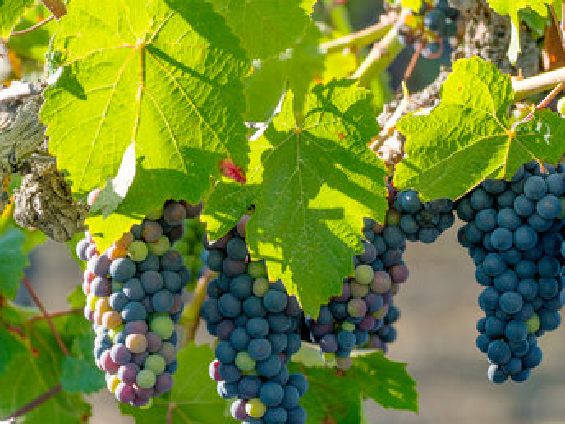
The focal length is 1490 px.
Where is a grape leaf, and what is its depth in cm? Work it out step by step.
Position in the image: (317, 193)
Endpoints: (303, 308), (340, 81)
Size in pixels = sqrt((340 - 303)^2 + (308 - 81)^2) = 230 px
Real size: about 12.2 cm
Distance = focal length * real size / size in pixels = 1490 * 12.2 / 230 = 79.0 cm
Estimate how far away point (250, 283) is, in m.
0.818
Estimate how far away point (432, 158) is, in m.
0.804
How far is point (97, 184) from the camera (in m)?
0.773
